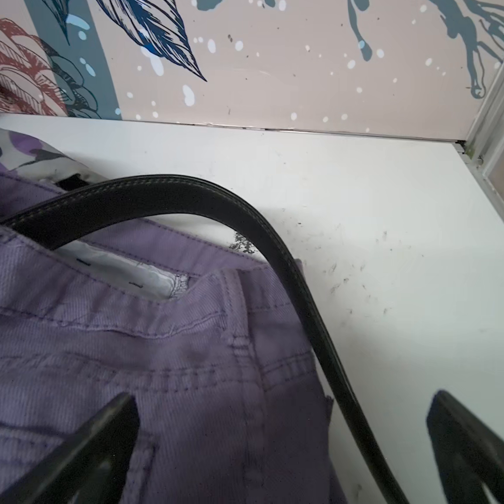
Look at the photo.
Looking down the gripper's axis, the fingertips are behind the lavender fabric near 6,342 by 4.1 centimeters.
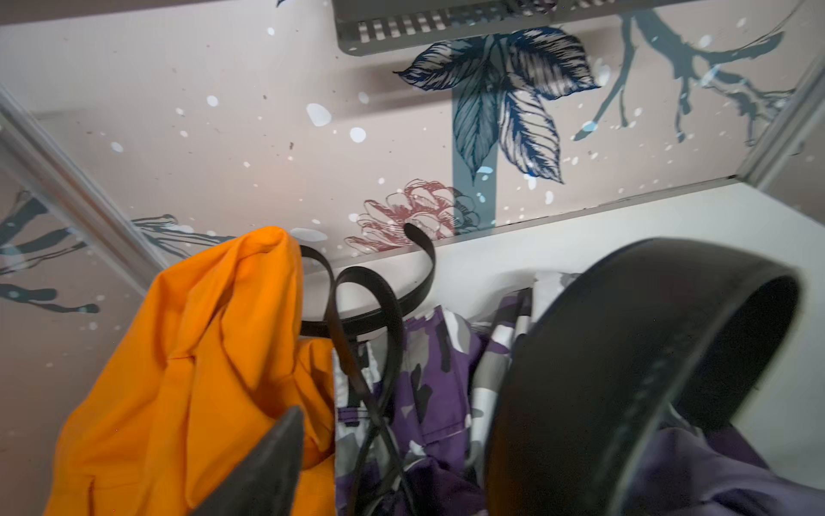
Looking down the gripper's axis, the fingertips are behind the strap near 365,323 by 25.5 centimeters.
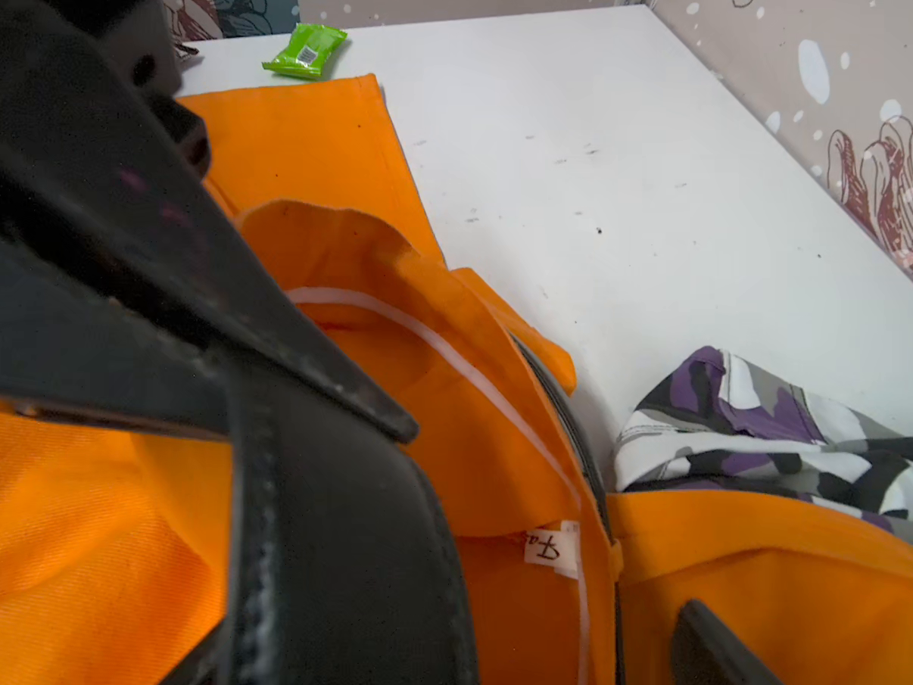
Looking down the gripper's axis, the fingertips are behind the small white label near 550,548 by 11.8 centimeters.
